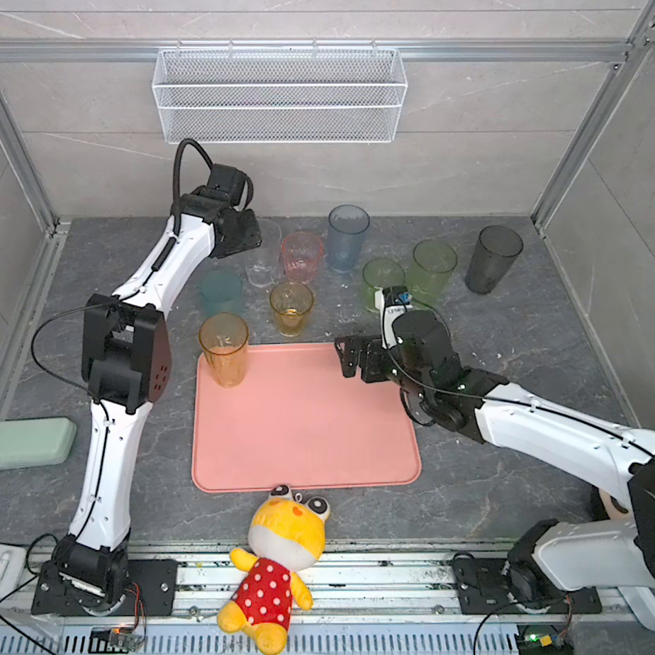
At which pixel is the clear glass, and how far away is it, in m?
(260, 276), 1.094 m
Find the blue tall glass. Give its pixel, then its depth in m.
(347, 228), 1.034 m
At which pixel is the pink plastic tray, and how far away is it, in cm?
(293, 410), 92.7 cm
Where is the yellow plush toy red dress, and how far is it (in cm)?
(287, 532), 73.0 cm
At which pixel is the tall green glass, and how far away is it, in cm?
(433, 264), 99.8 cm
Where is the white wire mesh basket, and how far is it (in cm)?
(195, 106), 95.8 cm
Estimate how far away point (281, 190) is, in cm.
120.7
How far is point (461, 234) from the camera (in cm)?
121.5
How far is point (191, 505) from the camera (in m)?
0.822
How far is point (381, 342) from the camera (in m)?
0.777
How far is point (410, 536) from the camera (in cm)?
80.1
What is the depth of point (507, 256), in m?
1.008
